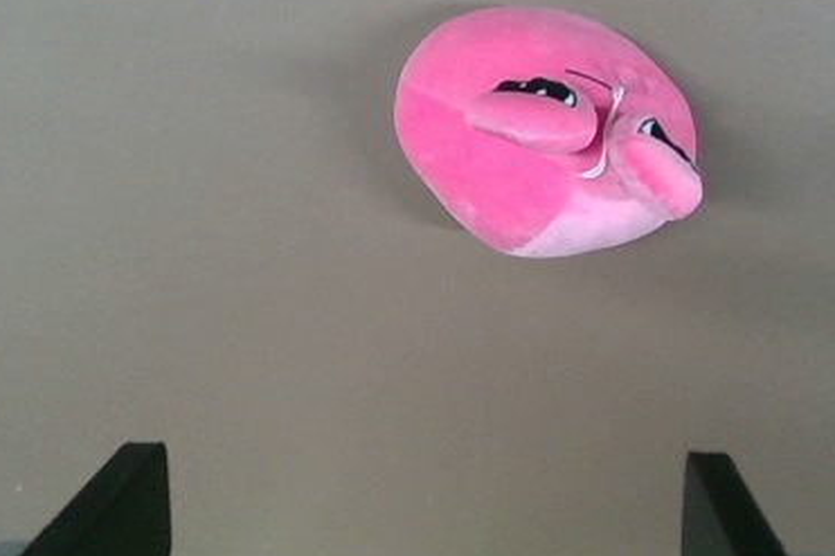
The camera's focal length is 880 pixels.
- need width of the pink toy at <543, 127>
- 173 mm
